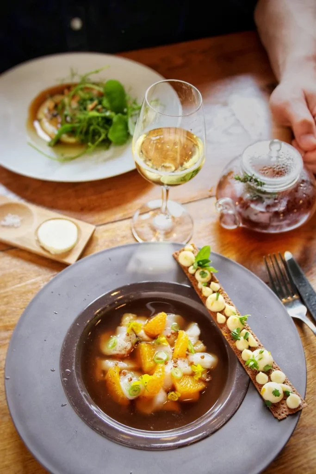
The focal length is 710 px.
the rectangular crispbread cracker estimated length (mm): 175
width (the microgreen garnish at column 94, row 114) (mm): 91
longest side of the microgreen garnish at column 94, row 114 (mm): 133
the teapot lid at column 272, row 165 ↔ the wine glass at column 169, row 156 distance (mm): 109
